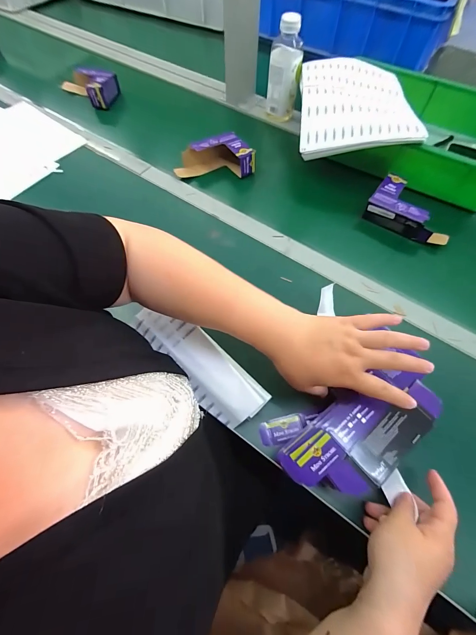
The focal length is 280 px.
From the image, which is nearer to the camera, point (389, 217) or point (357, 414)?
point (357, 414)

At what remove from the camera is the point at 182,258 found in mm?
293

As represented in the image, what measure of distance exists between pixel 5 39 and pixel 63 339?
159.2 centimetres

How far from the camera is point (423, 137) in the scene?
19.93 inches

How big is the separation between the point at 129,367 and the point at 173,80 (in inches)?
37.07

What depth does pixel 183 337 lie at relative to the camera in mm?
399

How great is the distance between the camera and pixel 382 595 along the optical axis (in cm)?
24.3

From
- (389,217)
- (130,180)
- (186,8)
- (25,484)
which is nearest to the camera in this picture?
(25,484)

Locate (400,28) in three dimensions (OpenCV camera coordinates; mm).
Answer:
(423, -753, 738)

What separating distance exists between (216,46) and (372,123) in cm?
85.5

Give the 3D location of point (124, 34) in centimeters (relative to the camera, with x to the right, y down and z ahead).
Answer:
(-45.1, -112.6, 112.5)

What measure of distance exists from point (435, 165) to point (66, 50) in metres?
1.216

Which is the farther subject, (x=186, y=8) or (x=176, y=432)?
(x=186, y=8)

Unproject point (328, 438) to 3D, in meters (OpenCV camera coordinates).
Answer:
(0.102, 0.137, 0.319)

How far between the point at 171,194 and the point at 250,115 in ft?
1.140

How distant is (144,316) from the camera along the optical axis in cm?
41.8

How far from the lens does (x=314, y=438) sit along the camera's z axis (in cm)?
32.3

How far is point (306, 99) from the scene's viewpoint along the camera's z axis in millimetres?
559

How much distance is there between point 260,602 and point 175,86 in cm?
112.0

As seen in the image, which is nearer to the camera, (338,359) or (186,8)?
(338,359)

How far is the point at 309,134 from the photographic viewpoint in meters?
0.554

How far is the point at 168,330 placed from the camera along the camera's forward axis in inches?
16.00

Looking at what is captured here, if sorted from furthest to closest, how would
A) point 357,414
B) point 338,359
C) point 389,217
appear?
point 389,217, point 357,414, point 338,359
